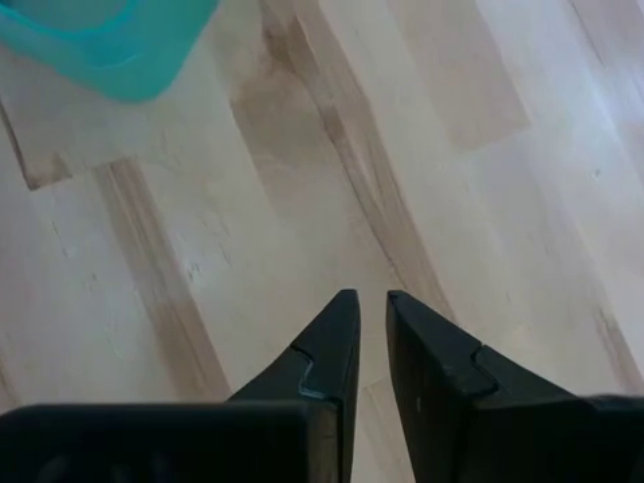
The distance from the camera to point 282,324 is 18.5 cm.
The tray seen at 133,65 appears at a camera distance of 18.3 cm.
The range from the camera to point 365,146 is 19.8 cm.
Of point 519,267 and point 515,434, the camera is closer to point 515,434.
